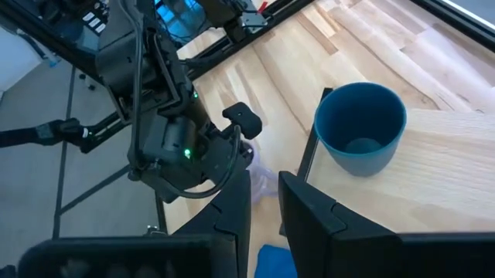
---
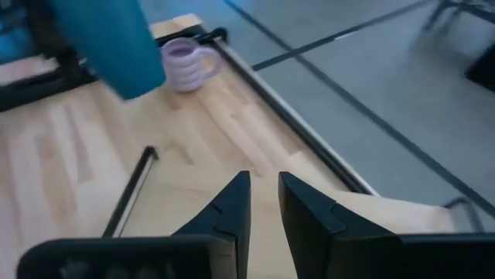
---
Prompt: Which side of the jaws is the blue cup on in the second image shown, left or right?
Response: Left

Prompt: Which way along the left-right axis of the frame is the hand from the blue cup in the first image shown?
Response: Left

